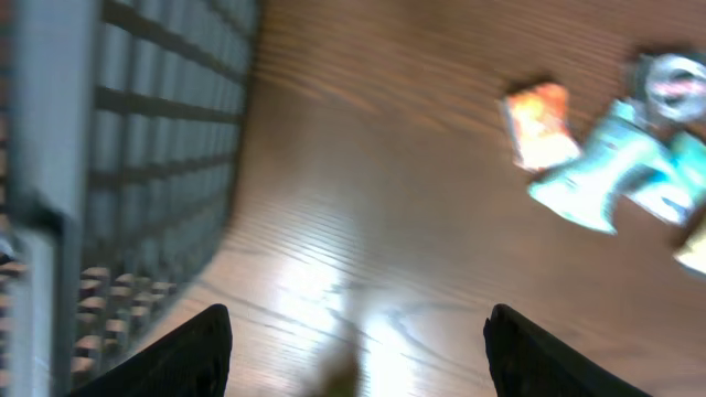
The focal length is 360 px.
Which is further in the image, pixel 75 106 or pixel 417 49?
pixel 417 49

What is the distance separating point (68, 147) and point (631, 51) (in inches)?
18.20

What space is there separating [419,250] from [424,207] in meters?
0.049

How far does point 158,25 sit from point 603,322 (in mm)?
494

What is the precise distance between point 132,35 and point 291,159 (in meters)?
0.234

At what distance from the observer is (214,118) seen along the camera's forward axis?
29.9cm

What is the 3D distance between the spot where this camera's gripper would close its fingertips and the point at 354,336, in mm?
350

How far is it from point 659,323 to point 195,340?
50.0 cm

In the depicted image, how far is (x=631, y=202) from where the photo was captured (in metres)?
0.376

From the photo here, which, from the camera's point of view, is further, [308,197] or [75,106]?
[308,197]

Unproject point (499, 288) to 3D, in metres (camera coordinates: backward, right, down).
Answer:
(-0.401, 0.161, 0.100)

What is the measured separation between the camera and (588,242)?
1.268ft

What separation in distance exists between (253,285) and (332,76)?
25.3 cm

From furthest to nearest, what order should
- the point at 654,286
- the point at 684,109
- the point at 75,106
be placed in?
the point at 654,286 → the point at 684,109 → the point at 75,106

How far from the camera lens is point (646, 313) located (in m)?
0.394

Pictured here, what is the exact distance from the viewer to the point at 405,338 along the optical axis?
0.417m

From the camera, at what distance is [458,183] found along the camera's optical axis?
0.386 meters

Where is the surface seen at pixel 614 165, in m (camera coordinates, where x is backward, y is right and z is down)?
(-0.336, 0.245, -0.032)

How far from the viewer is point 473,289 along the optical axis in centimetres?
40.3

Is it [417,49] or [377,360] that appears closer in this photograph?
[417,49]

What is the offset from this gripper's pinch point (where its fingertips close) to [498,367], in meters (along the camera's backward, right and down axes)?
(0.011, 0.035, 0.006)

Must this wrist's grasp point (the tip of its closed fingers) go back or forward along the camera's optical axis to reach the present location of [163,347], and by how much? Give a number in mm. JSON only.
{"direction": "back", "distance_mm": 24}

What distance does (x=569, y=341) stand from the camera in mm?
405

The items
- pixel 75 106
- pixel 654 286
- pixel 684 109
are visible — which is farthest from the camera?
pixel 654 286

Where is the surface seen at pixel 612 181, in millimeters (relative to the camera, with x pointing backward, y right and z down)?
(-337, 244, -17)

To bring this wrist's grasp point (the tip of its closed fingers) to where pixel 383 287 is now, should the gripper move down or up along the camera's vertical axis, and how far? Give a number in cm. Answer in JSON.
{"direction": "down", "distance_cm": 6.7}

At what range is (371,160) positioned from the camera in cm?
38.8
